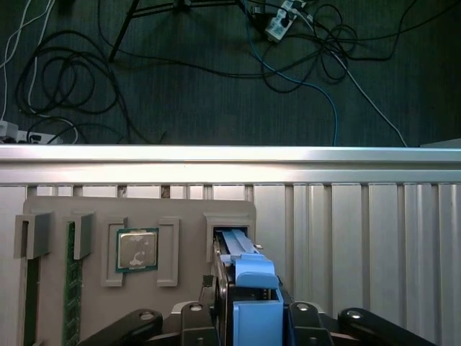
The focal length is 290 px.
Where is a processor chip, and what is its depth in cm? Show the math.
Position in the image: (137, 249)
Endpoints: (137, 228), (137, 270)
Span in pixels = 270 - 228 = 42 px
Real span ≈ 3.7 cm
Depth = focal length · real span / span in pixels = 290 · 3.7 / 42 = 25.5 cm
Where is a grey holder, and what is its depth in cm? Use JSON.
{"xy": [189, 217], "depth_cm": 26.2}
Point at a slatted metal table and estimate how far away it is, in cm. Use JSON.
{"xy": [346, 238], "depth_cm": 28.7}
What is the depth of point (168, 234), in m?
0.253
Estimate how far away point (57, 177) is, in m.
0.260
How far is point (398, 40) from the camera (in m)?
1.224
